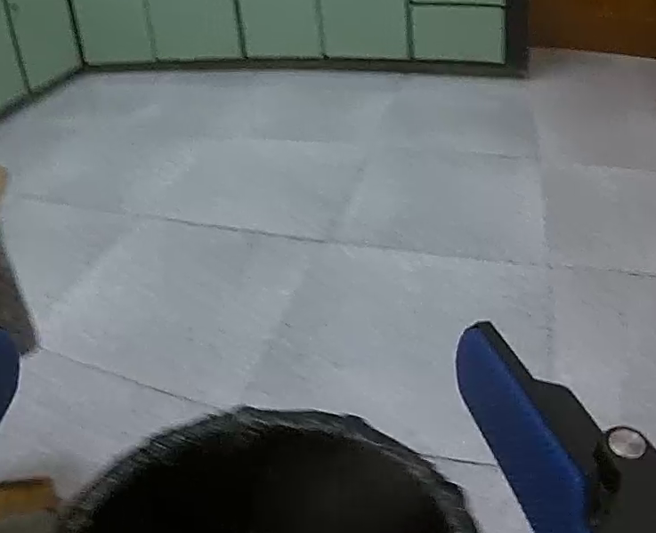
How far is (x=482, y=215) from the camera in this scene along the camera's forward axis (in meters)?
1.221

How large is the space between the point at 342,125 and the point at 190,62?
100.1 cm

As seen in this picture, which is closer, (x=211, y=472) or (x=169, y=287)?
(x=211, y=472)

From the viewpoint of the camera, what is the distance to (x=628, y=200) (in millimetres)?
1220

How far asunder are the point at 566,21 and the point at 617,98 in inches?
25.12

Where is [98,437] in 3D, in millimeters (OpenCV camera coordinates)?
(-349, 282, 782)

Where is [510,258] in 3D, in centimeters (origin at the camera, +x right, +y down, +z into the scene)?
(38.0, -0.7, 109.6)

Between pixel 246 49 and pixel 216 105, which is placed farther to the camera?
pixel 246 49

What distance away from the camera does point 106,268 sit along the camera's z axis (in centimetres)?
114.3

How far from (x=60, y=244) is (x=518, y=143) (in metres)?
1.276

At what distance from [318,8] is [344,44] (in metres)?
0.178

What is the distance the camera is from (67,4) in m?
2.188

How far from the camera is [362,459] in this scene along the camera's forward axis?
441mm

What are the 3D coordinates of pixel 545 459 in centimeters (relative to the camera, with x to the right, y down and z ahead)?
(3.9, 3.5, 8.7)

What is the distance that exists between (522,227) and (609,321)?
33.0 cm

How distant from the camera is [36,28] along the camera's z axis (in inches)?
80.38

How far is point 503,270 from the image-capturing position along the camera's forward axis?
106.5 centimetres

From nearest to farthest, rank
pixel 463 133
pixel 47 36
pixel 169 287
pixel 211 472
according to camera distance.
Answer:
pixel 211 472 → pixel 169 287 → pixel 463 133 → pixel 47 36

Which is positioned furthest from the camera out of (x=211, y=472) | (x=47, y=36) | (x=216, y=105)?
(x=47, y=36)

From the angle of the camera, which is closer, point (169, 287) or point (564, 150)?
point (169, 287)

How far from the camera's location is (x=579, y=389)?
80.9 centimetres

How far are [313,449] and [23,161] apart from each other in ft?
5.348

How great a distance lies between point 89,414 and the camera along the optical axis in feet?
2.694
